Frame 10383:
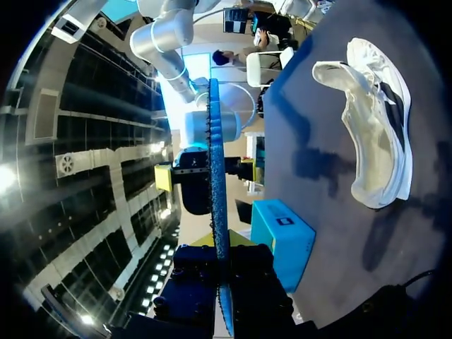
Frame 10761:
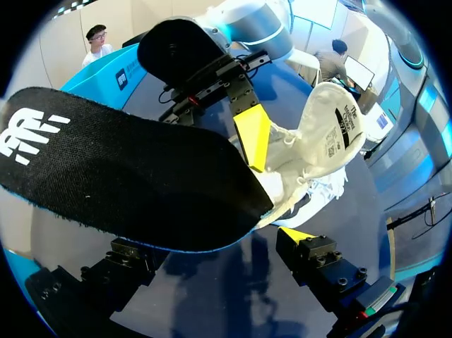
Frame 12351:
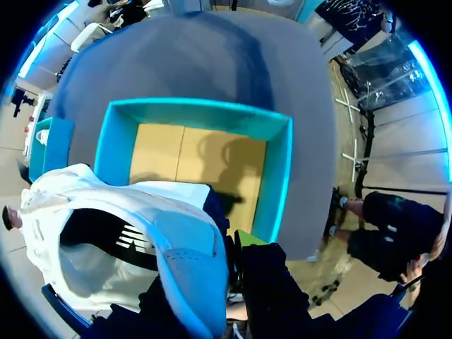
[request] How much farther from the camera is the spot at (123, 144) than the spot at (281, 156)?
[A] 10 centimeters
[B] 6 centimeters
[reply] B
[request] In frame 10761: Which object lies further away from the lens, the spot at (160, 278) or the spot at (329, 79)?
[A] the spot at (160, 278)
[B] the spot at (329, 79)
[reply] B
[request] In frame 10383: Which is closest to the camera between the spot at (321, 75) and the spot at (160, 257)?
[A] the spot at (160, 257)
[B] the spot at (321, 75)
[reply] B
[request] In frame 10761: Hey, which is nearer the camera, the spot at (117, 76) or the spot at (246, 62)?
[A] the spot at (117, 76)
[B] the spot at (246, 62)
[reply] B
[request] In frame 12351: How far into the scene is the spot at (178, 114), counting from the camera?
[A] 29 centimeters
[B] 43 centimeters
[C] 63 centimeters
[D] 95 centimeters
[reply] A
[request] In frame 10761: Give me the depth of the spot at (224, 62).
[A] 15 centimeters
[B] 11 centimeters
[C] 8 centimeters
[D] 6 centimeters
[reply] B
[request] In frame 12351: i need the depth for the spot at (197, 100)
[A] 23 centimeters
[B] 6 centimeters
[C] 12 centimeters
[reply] A
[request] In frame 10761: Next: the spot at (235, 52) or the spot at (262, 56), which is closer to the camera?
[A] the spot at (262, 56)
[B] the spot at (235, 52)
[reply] A
